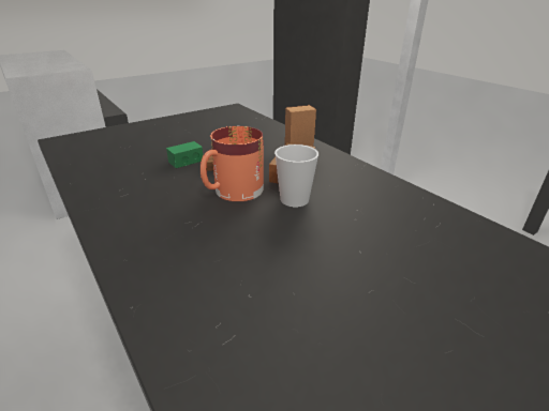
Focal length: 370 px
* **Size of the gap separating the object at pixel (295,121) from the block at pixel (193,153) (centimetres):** 19.9
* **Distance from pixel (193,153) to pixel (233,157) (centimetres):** 20.9
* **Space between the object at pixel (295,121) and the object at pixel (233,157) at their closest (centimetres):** 15.8
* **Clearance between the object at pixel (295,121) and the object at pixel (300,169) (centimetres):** 17.5
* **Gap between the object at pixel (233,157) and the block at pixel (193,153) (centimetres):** 11.3
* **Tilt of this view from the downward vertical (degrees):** 58
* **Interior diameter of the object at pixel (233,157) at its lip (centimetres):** 9.1
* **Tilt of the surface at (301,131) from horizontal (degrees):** 90
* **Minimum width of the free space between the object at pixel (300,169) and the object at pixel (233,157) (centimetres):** 2.8
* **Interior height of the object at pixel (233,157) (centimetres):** 10.6
